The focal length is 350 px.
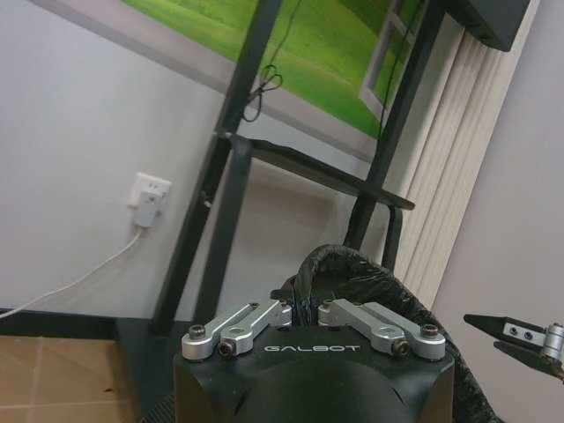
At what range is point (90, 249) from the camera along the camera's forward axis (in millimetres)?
824

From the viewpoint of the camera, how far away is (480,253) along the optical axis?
1256 millimetres

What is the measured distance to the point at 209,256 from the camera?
66.5cm

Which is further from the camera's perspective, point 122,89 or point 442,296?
point 442,296

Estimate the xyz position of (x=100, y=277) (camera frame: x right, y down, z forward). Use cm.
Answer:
(-44.8, 14.8, 85.2)

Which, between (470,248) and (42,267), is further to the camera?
(470,248)

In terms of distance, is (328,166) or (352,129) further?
(352,129)

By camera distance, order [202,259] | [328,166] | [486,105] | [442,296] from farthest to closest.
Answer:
[442,296] → [486,105] → [202,259] → [328,166]

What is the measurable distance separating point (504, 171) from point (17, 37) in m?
1.452

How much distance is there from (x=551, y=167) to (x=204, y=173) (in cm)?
112.3

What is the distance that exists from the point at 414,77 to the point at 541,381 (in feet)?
3.242

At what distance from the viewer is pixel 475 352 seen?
1.197 metres

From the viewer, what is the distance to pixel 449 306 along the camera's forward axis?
1304 mm

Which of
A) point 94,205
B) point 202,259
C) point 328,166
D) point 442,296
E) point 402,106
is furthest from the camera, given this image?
point 442,296

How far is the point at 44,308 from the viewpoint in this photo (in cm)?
80.5

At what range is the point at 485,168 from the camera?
1306 millimetres

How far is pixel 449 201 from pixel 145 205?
1005 mm

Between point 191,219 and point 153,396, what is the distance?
14.02 inches

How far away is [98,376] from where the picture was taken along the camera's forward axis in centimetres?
74.7

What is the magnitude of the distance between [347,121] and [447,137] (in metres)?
0.345

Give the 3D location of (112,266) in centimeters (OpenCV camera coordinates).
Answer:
(-42.2, 12.3, 85.9)

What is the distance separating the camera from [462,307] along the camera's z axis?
1.265 meters

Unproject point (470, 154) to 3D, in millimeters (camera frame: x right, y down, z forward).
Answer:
(667, -223, 1234)
